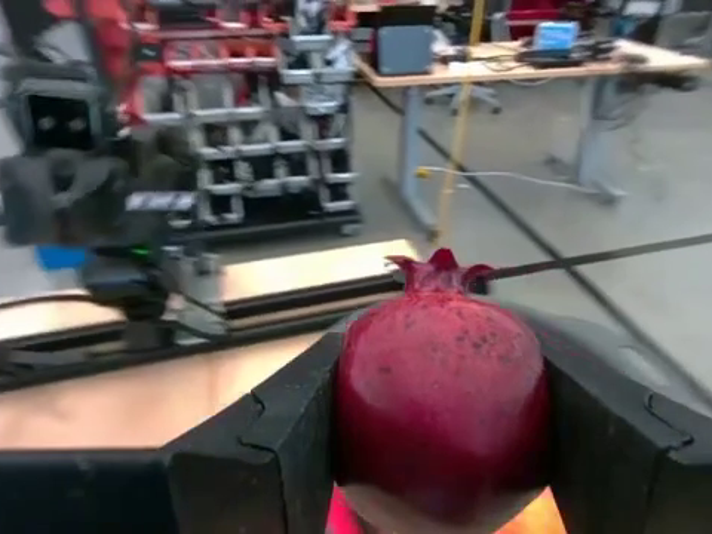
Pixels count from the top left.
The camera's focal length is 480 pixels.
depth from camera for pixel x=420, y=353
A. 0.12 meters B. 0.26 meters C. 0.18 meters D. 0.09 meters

D. 0.09 meters

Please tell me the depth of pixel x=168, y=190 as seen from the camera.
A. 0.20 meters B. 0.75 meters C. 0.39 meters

C. 0.39 meters

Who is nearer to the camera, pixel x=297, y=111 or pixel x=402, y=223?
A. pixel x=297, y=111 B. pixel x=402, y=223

A. pixel x=297, y=111

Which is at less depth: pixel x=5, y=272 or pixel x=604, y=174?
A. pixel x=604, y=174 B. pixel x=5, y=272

B. pixel x=5, y=272

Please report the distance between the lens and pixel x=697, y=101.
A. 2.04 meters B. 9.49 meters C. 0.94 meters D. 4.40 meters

D. 4.40 meters

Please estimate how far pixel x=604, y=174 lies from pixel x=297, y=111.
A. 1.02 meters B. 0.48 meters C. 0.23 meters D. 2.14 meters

D. 2.14 meters

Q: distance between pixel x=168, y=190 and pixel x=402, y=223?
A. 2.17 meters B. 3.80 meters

A. 2.17 meters

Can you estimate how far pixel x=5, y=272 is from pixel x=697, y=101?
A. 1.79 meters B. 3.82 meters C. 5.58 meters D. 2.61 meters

C. 5.58 meters

